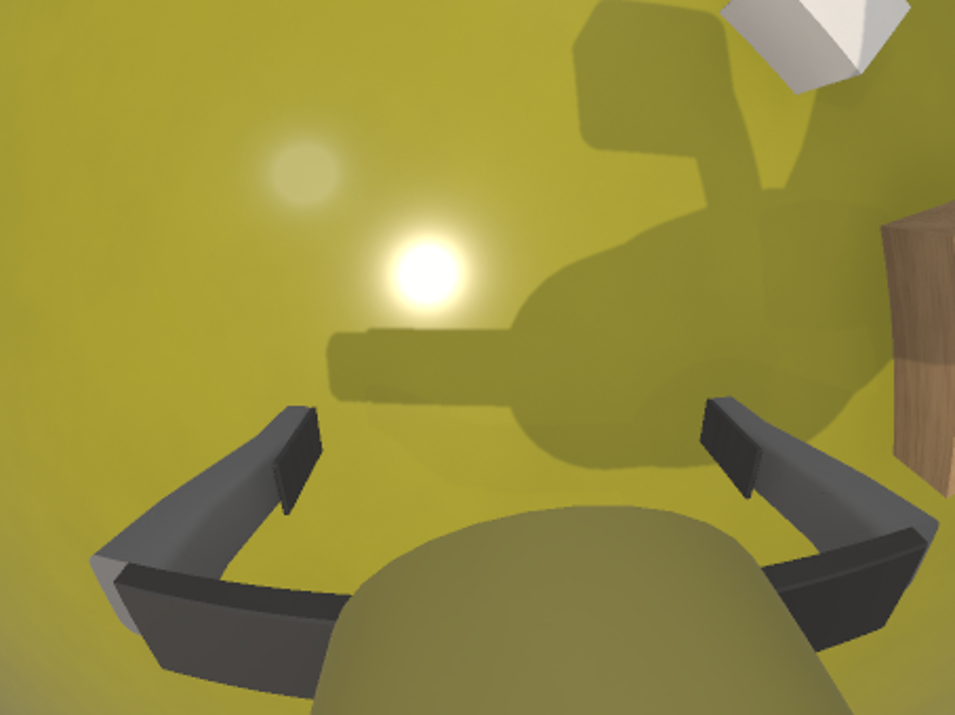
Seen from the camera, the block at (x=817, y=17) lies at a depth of 90 mm.
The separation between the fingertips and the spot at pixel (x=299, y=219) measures 90 mm.
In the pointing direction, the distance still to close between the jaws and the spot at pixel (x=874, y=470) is 15 mm.
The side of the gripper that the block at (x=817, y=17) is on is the right.
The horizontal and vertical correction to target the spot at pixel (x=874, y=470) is 151 mm to the right and 37 mm down.
